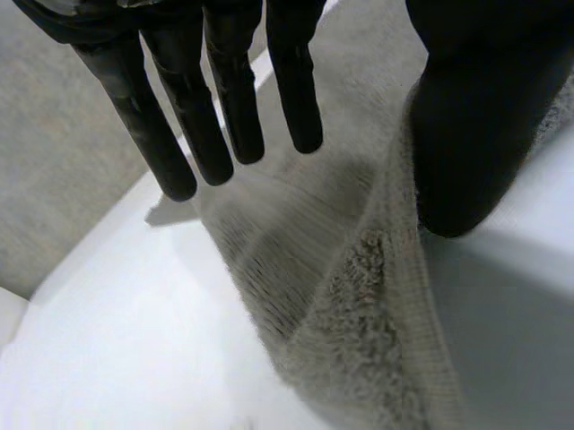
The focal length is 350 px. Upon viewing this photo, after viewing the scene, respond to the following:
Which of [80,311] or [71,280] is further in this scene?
[71,280]

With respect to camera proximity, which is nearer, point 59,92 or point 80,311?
point 80,311

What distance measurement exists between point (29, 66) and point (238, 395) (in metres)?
0.60

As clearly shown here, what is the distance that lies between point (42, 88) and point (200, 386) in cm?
57.0

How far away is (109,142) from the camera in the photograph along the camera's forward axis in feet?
1.96

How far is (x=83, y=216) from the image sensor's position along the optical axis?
0.61 metres

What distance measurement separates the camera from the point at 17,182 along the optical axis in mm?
557

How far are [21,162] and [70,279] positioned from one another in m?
0.22

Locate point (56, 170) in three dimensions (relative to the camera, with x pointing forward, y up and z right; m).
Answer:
(0.575, 0.078, -0.382)

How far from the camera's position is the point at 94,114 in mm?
577

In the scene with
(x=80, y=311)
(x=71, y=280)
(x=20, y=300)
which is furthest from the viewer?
(x=20, y=300)

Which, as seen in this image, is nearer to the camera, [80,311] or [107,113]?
[80,311]

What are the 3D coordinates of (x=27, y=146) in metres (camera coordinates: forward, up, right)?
(0.549, 0.113, -0.410)

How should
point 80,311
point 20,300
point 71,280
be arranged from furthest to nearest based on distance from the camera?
point 20,300 → point 71,280 → point 80,311

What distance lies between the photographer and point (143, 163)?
2.063ft

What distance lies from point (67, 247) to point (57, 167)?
0.467ft

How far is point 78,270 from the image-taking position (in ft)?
1.61

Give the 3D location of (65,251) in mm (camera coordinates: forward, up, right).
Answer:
(616, -59, -391)

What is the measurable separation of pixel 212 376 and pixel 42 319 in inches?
15.63

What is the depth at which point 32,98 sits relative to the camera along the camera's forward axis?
1.756ft

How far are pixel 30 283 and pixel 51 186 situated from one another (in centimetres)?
17.5

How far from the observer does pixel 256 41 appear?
657 mm

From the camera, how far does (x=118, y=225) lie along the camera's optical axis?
500mm
